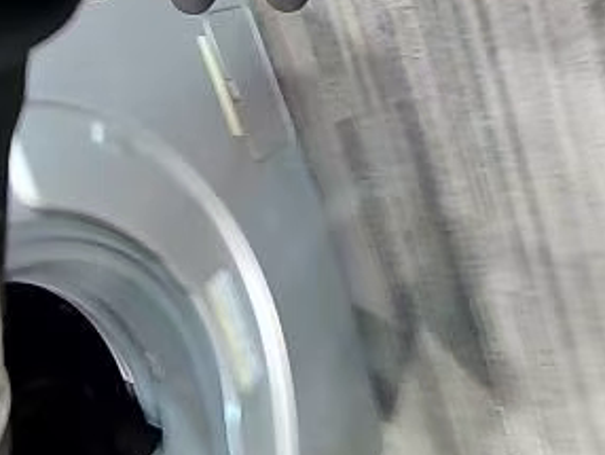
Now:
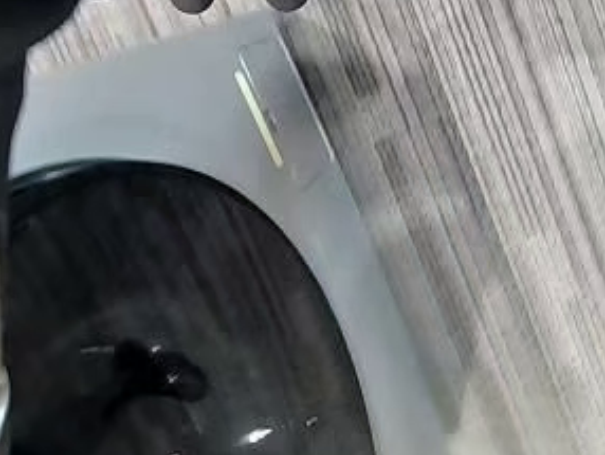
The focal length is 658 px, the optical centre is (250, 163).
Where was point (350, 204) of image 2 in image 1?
[306, 182]
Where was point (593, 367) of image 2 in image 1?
[529, 359]
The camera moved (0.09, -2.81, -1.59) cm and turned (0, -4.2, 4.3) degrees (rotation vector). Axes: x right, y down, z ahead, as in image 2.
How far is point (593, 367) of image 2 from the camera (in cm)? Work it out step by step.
Same point in image 1: (529, 359)
Lens distortion: small
Corrected for the turn = (529, 359) rotated by (0, 4.2, -4.3) degrees = (602, 342)
Shift in y = 342 - 367 = -25 px
Pixels from centre = 342 - 163 = 179 px
Depth = (focal length * move down - pixels from centre * move ahead) / shift = (658 * (-2.81) - 179 * (-1.59)) / (-25) = (-1848.98 - (-284.61)) / (-25) = -1564.37 / (-25) = 62.6 cm
